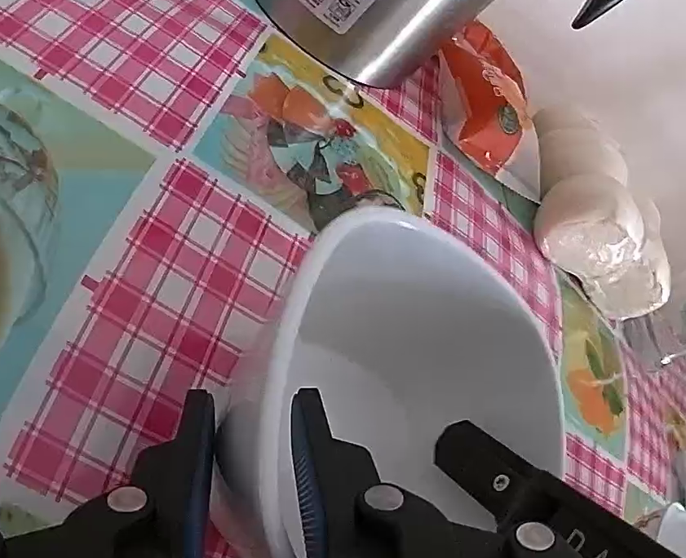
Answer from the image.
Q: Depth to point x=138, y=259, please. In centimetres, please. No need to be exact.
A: 15 cm
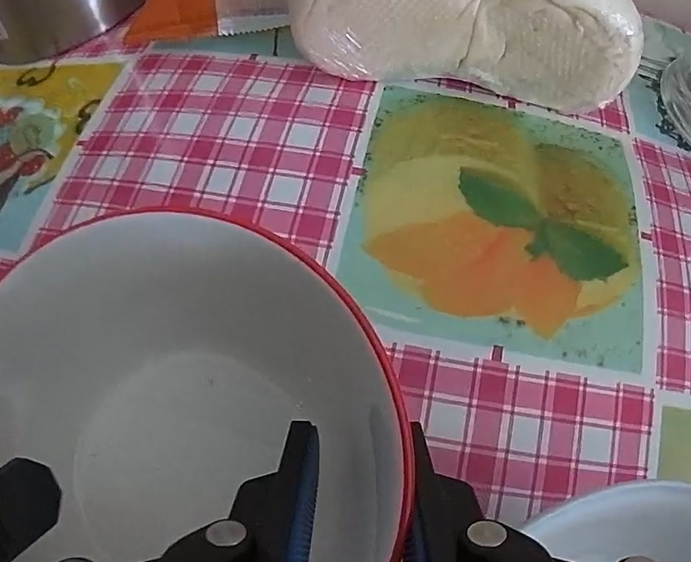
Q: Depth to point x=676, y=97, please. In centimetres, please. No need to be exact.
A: 21 cm
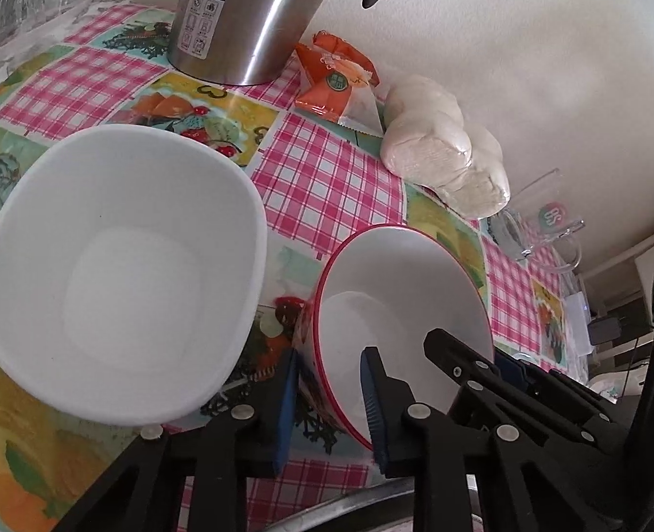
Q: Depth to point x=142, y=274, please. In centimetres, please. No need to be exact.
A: 13 cm
